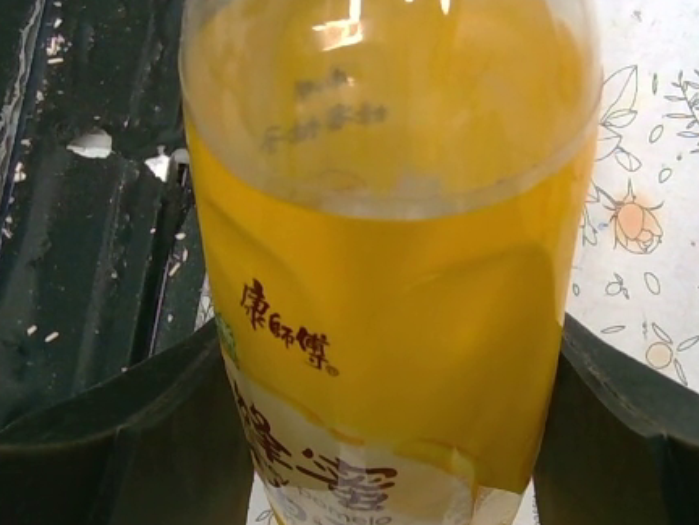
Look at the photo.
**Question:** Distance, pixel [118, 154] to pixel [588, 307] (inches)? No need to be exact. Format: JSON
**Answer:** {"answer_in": 7}

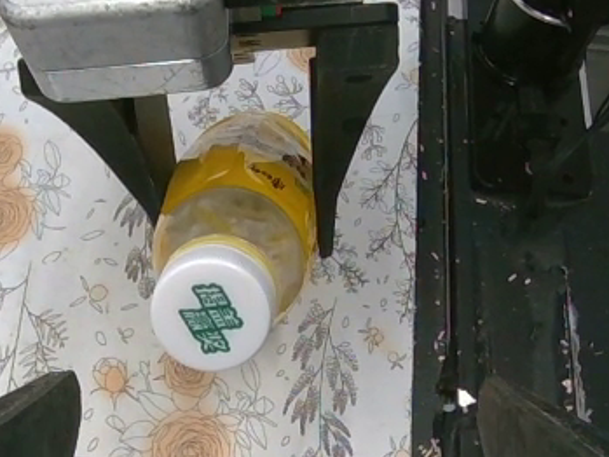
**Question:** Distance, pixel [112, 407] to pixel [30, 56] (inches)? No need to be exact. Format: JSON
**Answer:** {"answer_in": 9}

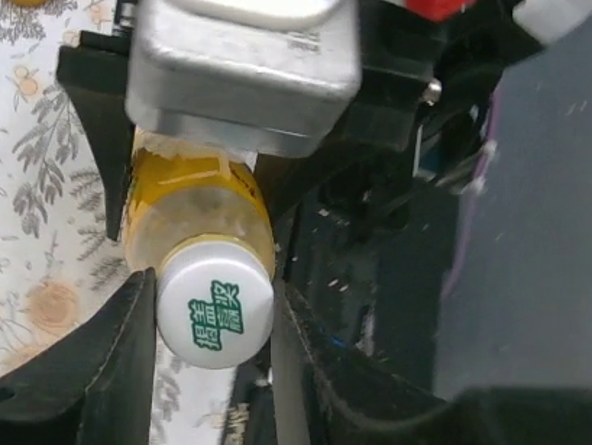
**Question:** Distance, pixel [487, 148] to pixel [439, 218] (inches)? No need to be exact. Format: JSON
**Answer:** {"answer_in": 3}

